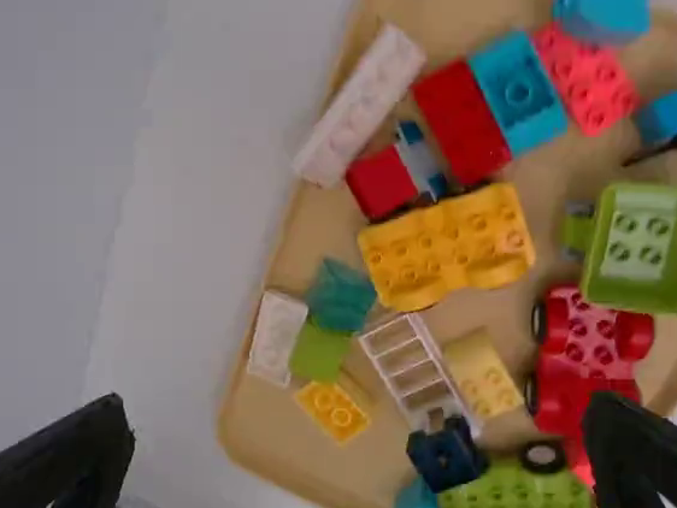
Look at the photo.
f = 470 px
the green block at (319, 353) camera distance: 31.3 cm.
the yellow wheeled block at (448, 247) camera distance: 27.3 cm.
point (36, 3) camera distance: 33.1 cm.
the white block at (360, 104) camera distance: 27.2 cm.
point (109, 312) camera distance: 38.0 cm.
point (489, 480) camera distance: 30.6 cm.
point (508, 160) depth from viewpoint: 26.1 cm.
